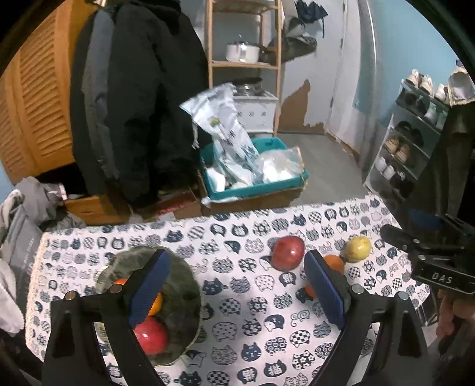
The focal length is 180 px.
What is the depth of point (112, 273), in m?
0.325
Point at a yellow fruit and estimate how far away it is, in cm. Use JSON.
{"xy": [358, 247], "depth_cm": 33.6}
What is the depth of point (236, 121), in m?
0.632
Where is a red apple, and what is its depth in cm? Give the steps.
Location: (289, 249)
Edges: (284, 271), (292, 235)
Apparent span = sqrt((292 - 284)^2 + (271 - 235)^2) = 37 px
Real span: about 7.2 cm
Distance from the camera = focal length * real span / apparent span = 180 * 7.2 / 37 = 35.0 cm
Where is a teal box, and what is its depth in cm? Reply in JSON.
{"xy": [263, 144], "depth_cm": 76.3}
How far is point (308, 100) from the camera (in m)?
1.475
